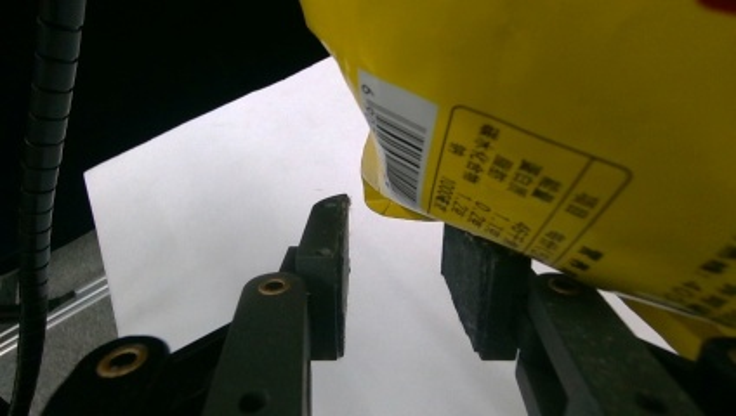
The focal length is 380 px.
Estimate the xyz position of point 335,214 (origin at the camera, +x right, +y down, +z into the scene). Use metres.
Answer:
(-0.008, 0.001, 0.096)

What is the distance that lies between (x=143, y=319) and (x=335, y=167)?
6.72 inches

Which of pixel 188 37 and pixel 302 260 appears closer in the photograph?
pixel 302 260

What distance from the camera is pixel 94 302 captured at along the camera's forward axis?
1.169 meters

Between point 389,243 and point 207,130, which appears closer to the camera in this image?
point 389,243

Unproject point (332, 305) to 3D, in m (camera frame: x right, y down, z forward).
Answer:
(-0.007, 0.021, 0.080)

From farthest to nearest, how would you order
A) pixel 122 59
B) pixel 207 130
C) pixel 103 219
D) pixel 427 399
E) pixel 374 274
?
pixel 122 59, pixel 207 130, pixel 103 219, pixel 374 274, pixel 427 399

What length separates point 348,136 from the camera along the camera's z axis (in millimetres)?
329

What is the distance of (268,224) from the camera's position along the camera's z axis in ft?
0.902

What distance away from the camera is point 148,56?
85.1cm

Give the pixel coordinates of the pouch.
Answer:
(556,130)

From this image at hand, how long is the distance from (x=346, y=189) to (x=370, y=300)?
3.76 inches

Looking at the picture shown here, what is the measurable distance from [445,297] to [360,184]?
11.1 centimetres

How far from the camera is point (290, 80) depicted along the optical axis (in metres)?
0.417

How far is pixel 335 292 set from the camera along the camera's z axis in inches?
3.13

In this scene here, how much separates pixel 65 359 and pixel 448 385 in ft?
4.243

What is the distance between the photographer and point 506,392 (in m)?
0.174

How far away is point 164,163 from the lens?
0.352 meters
